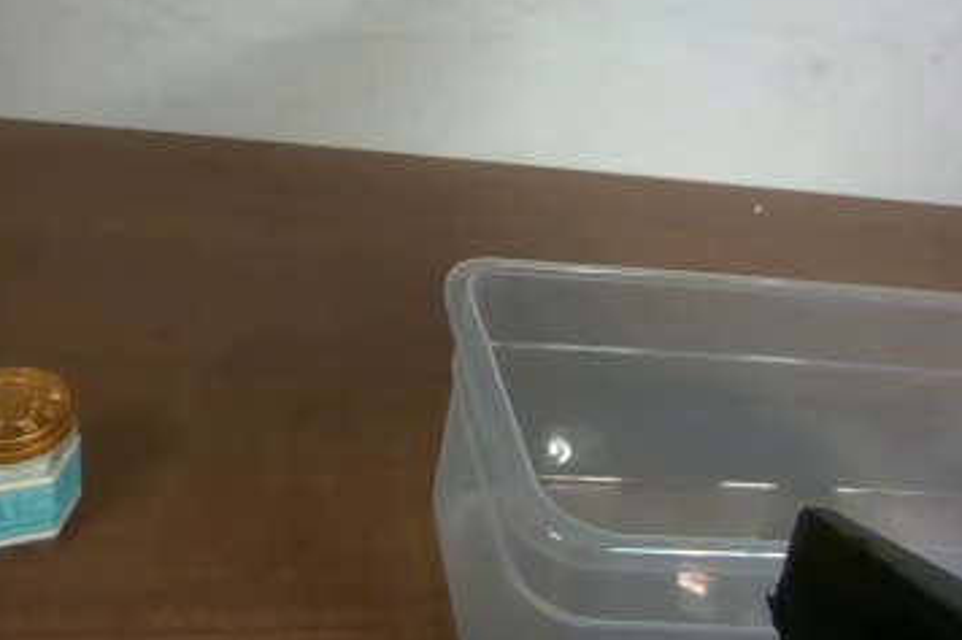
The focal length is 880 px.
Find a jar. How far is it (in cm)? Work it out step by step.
Location: (12, 433)
Endpoints: (10, 368), (10, 544)
Apparent size = 544 - 368 = 176 px
Real size ~ 5.8 cm
Depth = focal length * real size / apparent size = 880 * 5.8 / 176 = 29.0 cm
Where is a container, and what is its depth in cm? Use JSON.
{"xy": [682, 406], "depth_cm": 35.0}
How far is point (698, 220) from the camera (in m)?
0.615
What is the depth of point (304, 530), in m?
0.322
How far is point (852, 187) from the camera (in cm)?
69.8
